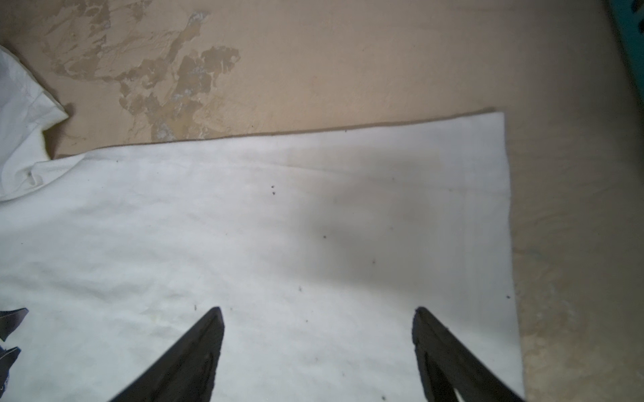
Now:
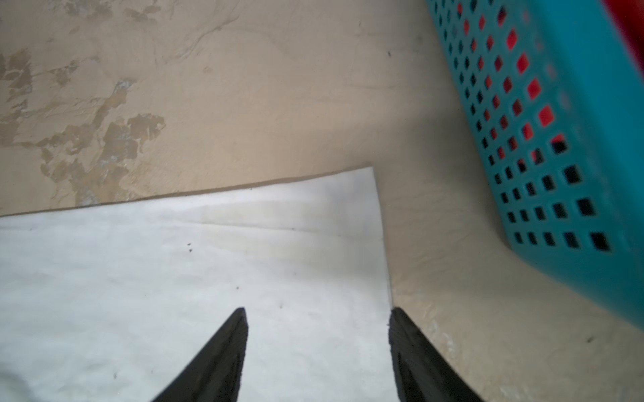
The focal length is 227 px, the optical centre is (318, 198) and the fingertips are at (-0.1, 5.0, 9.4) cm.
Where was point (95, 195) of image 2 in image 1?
[169, 128]
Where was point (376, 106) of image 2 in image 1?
[490, 32]
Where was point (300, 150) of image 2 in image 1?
[393, 86]
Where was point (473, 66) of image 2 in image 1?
out of view
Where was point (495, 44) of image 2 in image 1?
out of view
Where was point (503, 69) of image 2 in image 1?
out of view
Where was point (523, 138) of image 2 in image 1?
out of view
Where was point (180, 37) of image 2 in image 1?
out of view
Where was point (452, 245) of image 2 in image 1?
[585, 200]
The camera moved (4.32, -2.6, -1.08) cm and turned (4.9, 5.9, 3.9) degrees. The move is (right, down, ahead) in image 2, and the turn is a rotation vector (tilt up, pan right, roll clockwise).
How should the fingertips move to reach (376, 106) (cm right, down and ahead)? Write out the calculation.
Same point in image 1: (490, 32)
Lens distortion: small
With the camera's turn undone = (490, 32) rotated by (-4.9, -5.9, -3.9) degrees = (438, 60)
Shift in x = 438 - 376 = 62 px
Pixels from centre = 438 - 318 = 120 px
Depth = (focal length · move right - pixels from centre · move ahead) / shift = (227 · 4.32 - 120 · (-1.08)) / 62 = (980.64 - (-129.6)) / 62 = 1110.24 / 62 = 17.9 cm
Right of the camera ≈ 4.6 cm
Down from the camera ≈ -6.8 cm
From the fingertips = (right, down, depth) - fingertips = (4.6, -6.8, 17.9) - (-0.1, 5.0, 9.4) = (4.7, -11.8, 8.5) cm
Between the fingers? no
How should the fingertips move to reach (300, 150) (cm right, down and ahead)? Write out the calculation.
Same point in image 1: (393, 86)
Lens distortion: small
With the camera's turn undone = (393, 86) rotated by (-4.9, -5.9, -3.9) degrees = (359, 108)
Shift in x = 359 - 300 = 59 px
Pixels from centre = 359 - 318 = 41 px
Depth = (focal length · move right - pixels from centre · move ahead) / shift = (227 · 4.32 - 41 · (-1.08)) / 59 = (980.64 - (-44.28)) / 59 = 1024.92 / 59 = 17.4 cm
Right of the camera ≈ -1.4 cm
Down from the camera ≈ -3.5 cm
From the fingertips = (right, down, depth) - fingertips = (-1.4, -3.5, 17.4) - (-0.1, 5.0, 9.4) = (-1.3, -8.5, 8.0) cm
Between the fingers? no
